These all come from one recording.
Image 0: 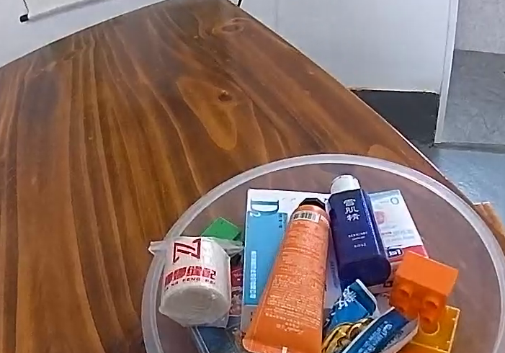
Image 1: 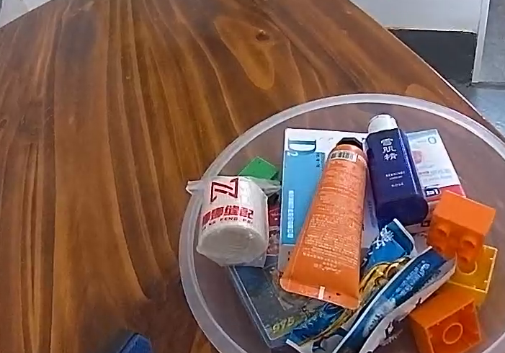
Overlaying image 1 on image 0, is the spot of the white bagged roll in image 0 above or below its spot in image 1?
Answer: below
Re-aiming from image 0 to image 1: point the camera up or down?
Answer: down
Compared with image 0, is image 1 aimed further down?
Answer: yes
